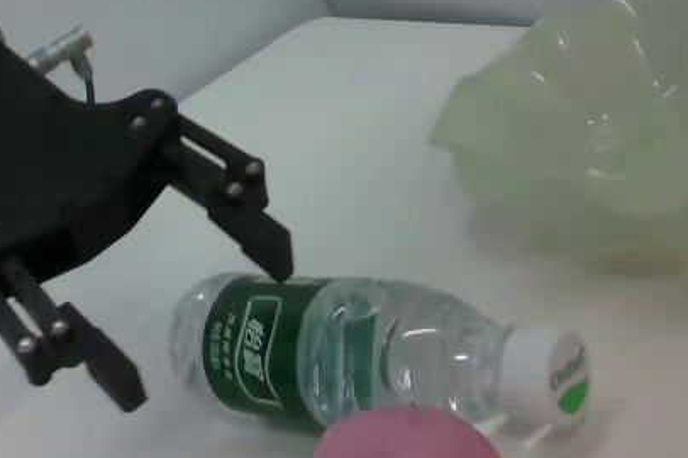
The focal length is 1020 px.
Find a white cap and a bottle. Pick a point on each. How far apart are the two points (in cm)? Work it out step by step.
White cap: pixel (546, 362), depth ≈ 33.7 cm
Bottle: pixel (309, 353), depth ≈ 38.6 cm
Difference in the image plane ≈ 7.3 cm
Depth difference = 38.6 - 33.7 = 4.9 cm
Total distance = sqrt(difference in the image plane^2 + depth difference^2) = sqrt(7.3^2 + 4.9^2) = 8.8 cm
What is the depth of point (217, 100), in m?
0.881
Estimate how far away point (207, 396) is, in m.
0.431
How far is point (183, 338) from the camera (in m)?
0.432
